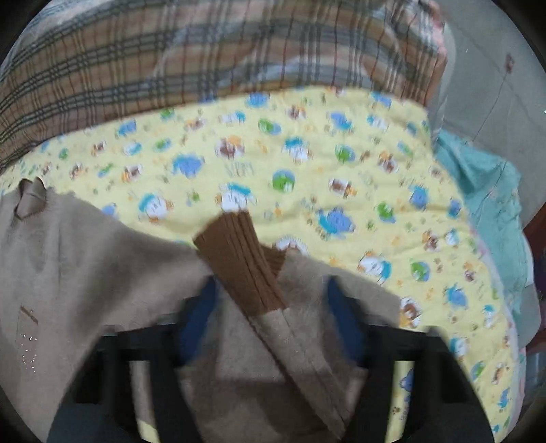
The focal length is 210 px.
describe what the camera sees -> A grey garment with a brown ribbed edge lies on pale yellow floral fabric, with other patterned and teal fabric around it and blurry dark gripper fingers in the foreground.
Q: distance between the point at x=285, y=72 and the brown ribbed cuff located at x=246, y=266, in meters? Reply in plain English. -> That's roughly 0.278 m.
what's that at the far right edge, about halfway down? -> a piece of teal fabric
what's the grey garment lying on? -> yellow floral fabric
